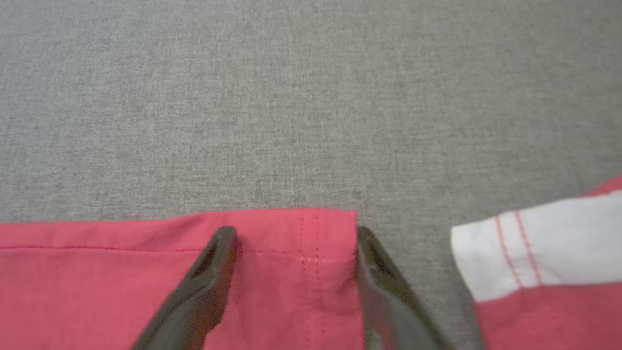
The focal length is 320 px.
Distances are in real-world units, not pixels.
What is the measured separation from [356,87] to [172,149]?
0.263 feet

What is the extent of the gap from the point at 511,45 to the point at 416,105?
0.189ft

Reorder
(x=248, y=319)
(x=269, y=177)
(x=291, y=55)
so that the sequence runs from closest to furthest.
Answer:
(x=248, y=319) → (x=269, y=177) → (x=291, y=55)

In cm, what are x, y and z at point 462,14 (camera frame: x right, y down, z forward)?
(7.1, -7.5, 15.9)

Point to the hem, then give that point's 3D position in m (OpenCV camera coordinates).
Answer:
[72, 235], at (-0.088, 0.022, 0.108)

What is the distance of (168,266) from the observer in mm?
105

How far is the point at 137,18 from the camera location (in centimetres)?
15.9

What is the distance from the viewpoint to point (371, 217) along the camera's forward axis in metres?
0.115

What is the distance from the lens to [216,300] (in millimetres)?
84

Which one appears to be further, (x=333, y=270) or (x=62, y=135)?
(x=62, y=135)

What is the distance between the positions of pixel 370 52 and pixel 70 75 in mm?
138

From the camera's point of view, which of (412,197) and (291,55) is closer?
(412,197)

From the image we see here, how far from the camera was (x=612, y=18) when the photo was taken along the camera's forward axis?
0.166 m

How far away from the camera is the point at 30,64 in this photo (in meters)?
0.146

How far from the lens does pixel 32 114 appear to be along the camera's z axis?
0.133 meters

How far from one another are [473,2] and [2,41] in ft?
0.781

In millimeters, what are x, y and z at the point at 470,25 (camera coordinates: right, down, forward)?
(74, -69, 156)

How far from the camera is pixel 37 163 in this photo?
0.401ft
